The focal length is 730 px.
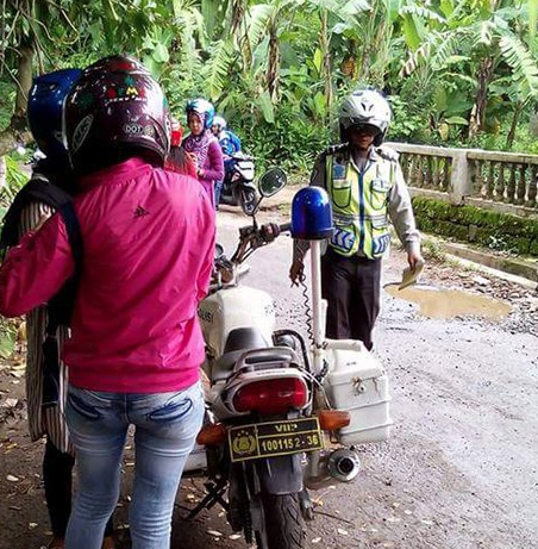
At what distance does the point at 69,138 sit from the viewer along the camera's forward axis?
6.86 ft

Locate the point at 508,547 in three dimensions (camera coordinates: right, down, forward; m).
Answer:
(1.06, 1.20, 3.20)

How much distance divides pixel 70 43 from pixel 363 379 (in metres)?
3.15

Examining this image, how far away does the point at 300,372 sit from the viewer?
2597 mm

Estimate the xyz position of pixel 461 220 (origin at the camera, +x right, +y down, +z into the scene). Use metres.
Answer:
(2.85, -0.79, 10.92)

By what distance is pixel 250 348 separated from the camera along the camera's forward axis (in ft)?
9.58

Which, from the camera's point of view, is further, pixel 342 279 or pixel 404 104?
pixel 404 104

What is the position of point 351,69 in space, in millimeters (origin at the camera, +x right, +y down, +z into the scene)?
(1855, -4591, 16611)

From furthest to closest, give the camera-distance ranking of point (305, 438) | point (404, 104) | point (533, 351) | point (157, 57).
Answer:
point (404, 104)
point (157, 57)
point (533, 351)
point (305, 438)

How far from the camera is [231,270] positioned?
354 centimetres

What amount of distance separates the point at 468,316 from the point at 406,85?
10892 millimetres

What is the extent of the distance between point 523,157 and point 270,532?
28.2 ft

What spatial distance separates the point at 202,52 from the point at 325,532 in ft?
52.2

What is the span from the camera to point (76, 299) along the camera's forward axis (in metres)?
2.07

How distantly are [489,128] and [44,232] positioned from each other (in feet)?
53.3

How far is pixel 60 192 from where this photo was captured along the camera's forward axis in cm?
222

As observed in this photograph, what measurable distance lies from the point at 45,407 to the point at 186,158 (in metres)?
4.57

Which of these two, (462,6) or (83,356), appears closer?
(83,356)

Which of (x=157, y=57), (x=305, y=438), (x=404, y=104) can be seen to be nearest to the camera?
(x=305, y=438)

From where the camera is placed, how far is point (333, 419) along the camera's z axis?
2.68 meters

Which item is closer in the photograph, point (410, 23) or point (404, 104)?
point (410, 23)

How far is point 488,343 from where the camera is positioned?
6.24 meters

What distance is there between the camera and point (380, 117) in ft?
13.1
